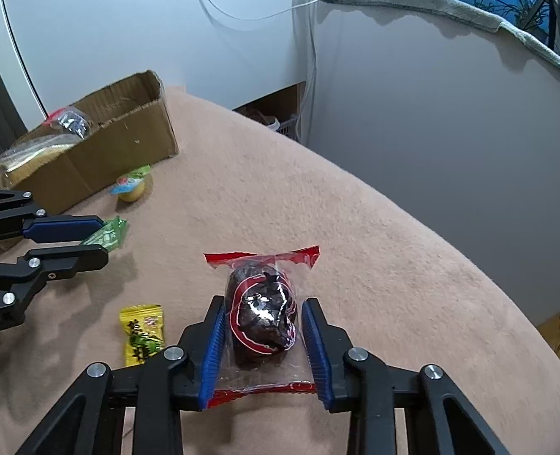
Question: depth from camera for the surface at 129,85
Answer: Its depth is about 28.2 cm.

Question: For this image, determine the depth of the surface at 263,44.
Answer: Roughly 49.7 cm from the viewpoint.

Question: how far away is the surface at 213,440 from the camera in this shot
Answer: Somewhere near 9.7 cm.

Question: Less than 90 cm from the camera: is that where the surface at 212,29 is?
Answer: yes

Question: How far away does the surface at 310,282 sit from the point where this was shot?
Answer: I'd estimate 15.2 cm.

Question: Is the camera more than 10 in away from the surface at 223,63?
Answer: yes

